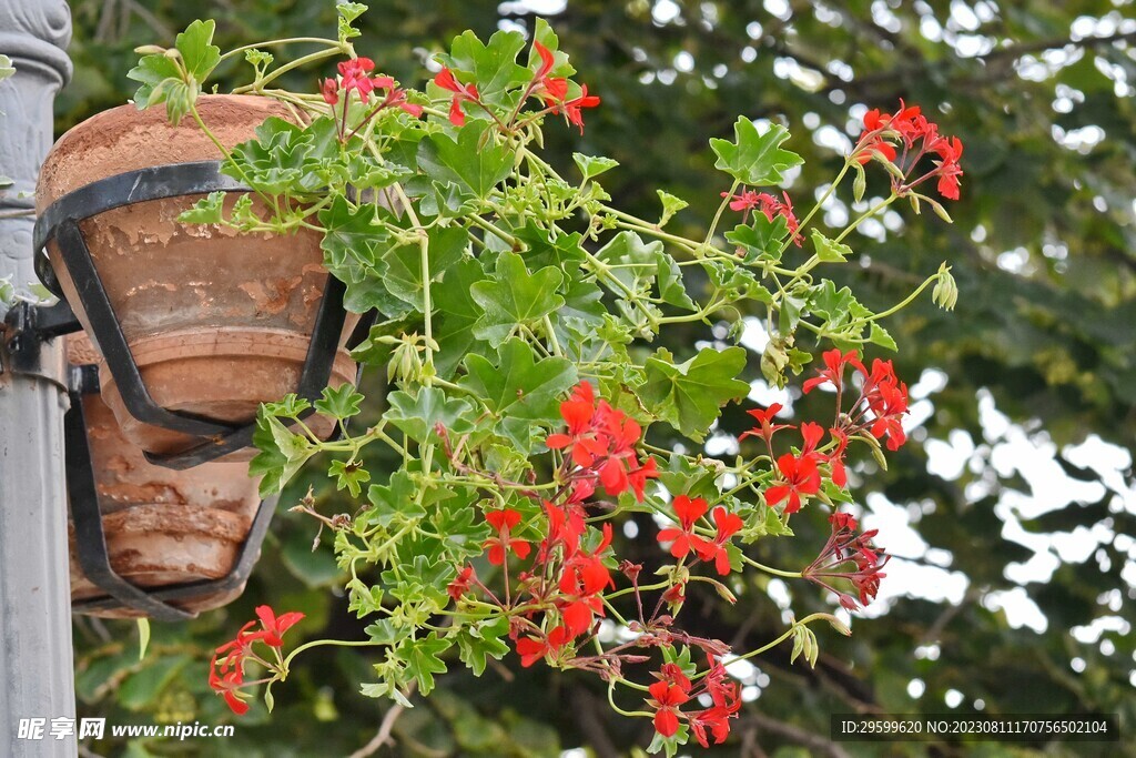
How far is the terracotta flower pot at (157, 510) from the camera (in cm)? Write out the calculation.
Edges: (97, 390), (97, 616)
True size: about 18.7 cm
Size in pixels = 616 - 390 = 226 px
Focal length: about 5520 px
Distance from the camera = focal length * true size / size in pixels = 5520 * 18.7 / 226 = 456.7 cm
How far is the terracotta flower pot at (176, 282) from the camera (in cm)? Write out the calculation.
Edges: (201, 97), (201, 463)
True size: about 28.6 cm
Size in pixels = 463 - 97 = 366 px
Distance from the camera = focal length * true size / size in pixels = 5520 * 28.6 / 366 = 431.3 cm
